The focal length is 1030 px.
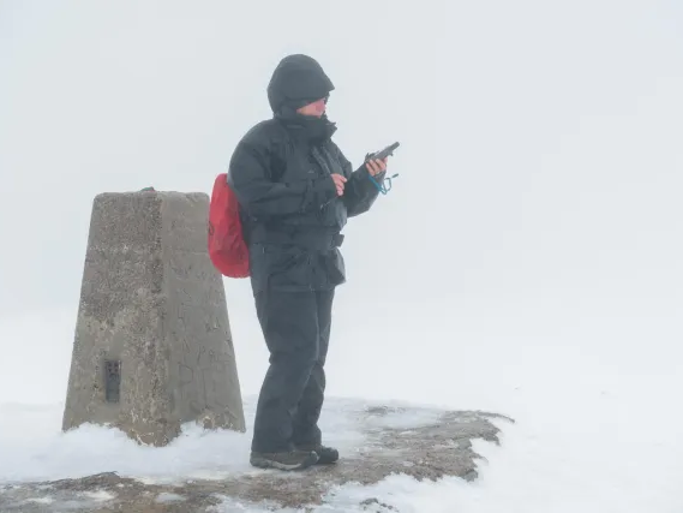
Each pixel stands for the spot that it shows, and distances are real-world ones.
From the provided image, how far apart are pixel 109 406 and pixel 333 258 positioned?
143 cm

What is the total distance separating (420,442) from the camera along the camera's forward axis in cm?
565

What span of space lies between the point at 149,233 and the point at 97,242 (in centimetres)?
33

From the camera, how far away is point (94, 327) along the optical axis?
17.6ft

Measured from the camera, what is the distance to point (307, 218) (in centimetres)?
468

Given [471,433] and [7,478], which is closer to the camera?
[7,478]

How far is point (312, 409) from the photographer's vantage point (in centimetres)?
499

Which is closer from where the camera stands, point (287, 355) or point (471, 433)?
point (287, 355)

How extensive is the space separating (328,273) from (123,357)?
1208mm

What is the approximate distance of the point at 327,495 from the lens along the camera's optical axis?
4.31m

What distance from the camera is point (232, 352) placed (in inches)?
220

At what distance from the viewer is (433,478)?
4.71 m

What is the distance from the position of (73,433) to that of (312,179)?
1861 mm

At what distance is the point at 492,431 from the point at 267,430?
175cm

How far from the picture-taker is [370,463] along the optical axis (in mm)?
4956

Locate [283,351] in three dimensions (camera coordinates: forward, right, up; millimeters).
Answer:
(4729, -263, -433)

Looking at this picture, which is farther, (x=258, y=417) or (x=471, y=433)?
(x=471, y=433)

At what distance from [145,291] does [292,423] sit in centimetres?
102

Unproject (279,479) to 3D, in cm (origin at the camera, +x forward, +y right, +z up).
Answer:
(456, -28, -99)

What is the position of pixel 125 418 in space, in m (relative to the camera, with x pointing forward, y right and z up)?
(5.20, -1.08, -0.81)

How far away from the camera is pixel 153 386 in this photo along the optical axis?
5.14 meters
